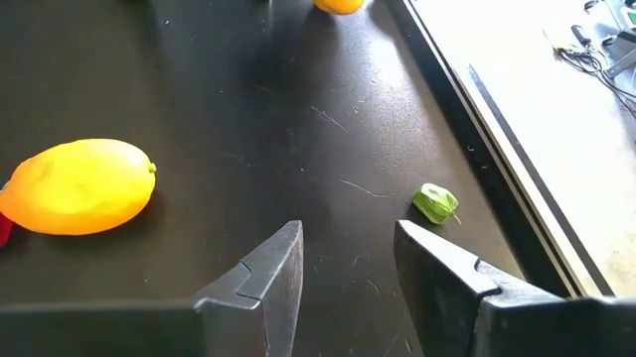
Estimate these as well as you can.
The difference in camera distance, the point at [564, 193] minus the point at [378, 218], is 140.3 cm.
From the camera, the point at [522, 72] is more distant than the point at [613, 336] by 210.9 cm.
The z-distance from the camera to the point at [215, 272] is 22.6 cm.
Of the point at [622, 127] and the point at [475, 315], the one nearer the lens is the point at [475, 315].
The distance of the point at [215, 272] from the point at [622, 127] is about 287.7 cm.
